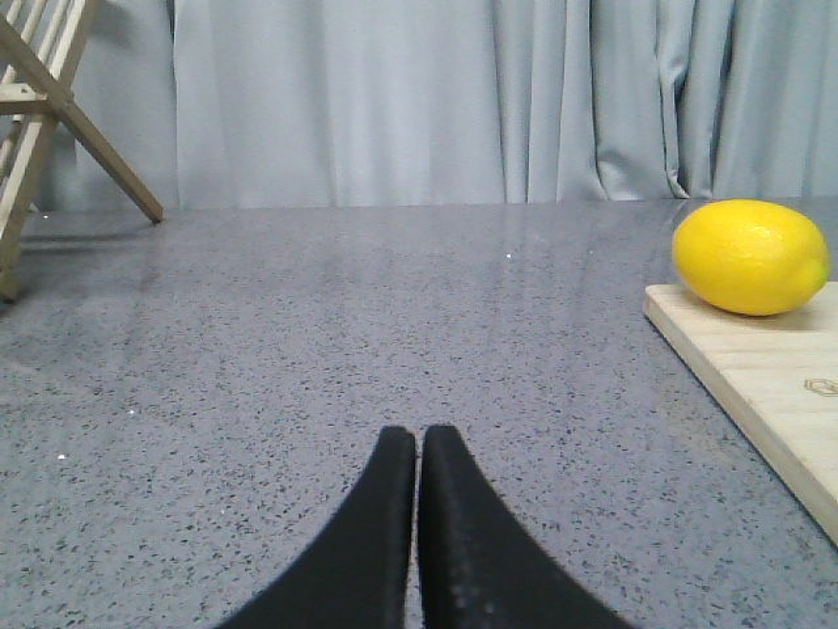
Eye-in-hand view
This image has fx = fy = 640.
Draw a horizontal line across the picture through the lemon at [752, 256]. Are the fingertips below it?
yes
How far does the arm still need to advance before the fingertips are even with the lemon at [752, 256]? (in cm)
22.8
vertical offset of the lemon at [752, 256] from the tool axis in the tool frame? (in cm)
3.3 down
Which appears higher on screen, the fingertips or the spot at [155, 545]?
the fingertips
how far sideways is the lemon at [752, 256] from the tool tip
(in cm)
17.9 right
